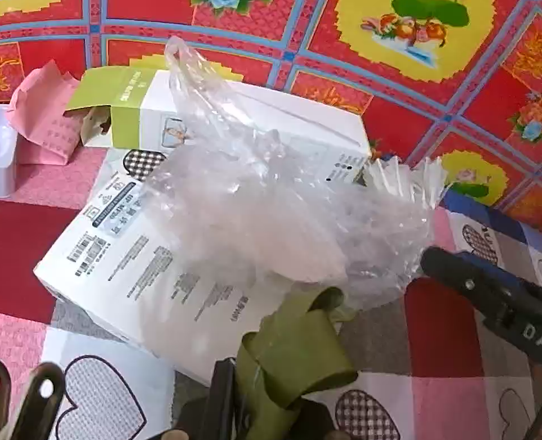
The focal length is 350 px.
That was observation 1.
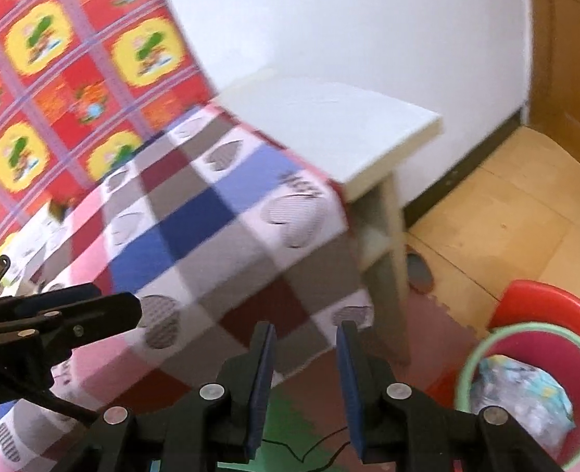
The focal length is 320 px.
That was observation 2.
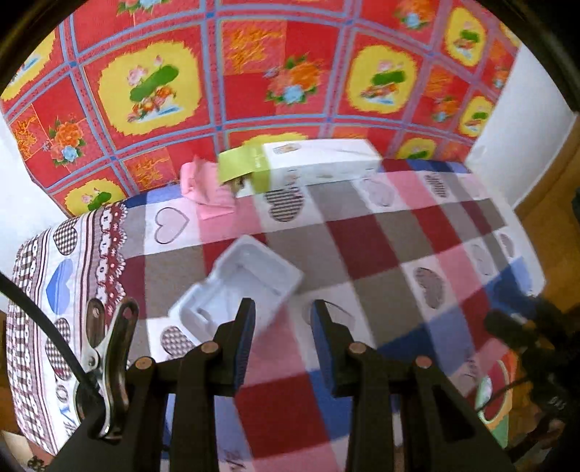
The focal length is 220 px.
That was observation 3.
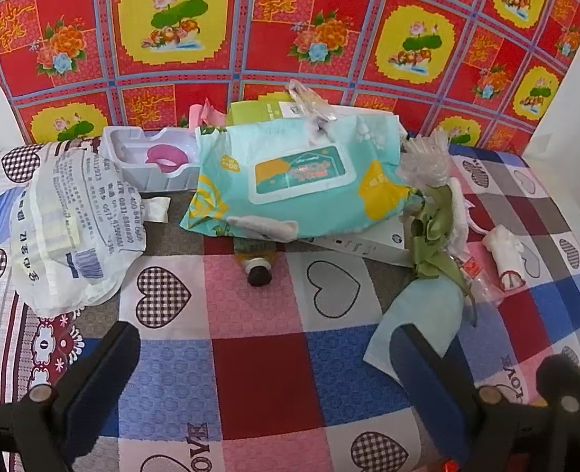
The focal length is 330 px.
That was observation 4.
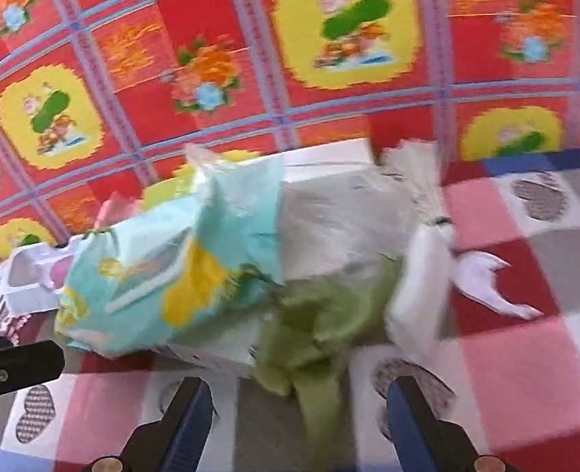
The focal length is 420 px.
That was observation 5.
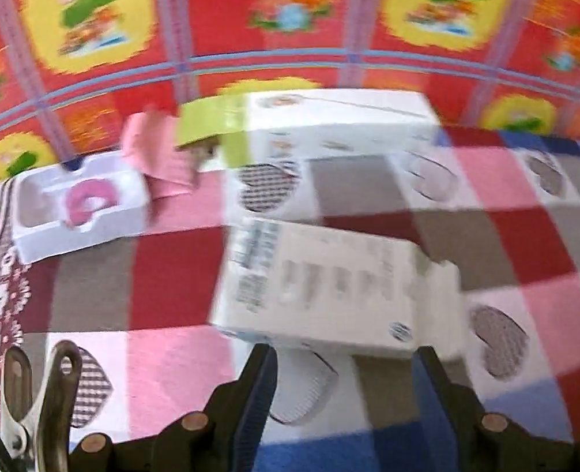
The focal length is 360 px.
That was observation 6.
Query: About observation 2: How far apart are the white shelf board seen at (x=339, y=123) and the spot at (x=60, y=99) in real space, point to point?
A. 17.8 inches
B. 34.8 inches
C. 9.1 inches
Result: A
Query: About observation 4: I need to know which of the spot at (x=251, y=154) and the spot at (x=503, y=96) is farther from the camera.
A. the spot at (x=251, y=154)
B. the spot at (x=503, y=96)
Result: B
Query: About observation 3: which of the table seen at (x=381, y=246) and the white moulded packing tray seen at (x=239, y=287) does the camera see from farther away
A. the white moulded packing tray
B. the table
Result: B
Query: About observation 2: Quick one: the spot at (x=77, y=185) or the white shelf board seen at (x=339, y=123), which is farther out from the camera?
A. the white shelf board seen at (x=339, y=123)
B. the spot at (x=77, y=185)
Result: B
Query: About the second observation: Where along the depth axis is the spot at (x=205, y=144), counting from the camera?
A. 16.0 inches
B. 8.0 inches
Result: A
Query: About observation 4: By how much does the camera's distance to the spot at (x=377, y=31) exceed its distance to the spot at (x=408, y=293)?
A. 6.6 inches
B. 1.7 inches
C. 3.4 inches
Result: B
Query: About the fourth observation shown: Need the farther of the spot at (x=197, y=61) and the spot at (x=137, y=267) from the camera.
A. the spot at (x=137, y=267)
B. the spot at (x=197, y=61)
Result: B
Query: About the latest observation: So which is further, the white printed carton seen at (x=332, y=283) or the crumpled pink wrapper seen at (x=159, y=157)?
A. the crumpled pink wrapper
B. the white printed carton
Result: A
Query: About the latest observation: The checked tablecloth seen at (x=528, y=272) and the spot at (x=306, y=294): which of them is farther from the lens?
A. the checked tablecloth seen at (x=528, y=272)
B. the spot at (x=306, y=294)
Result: A
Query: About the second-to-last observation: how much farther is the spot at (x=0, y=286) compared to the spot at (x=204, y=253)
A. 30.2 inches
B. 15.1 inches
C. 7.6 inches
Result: C
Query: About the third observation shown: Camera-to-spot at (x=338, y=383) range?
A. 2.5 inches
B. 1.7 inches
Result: A
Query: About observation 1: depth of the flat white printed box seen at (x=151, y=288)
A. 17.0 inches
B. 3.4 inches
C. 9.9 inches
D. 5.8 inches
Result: D
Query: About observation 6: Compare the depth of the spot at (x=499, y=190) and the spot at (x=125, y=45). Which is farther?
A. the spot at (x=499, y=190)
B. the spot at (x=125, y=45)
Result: A
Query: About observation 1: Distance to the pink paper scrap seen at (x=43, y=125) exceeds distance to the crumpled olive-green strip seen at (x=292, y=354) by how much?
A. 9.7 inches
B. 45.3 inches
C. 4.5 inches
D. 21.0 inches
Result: C
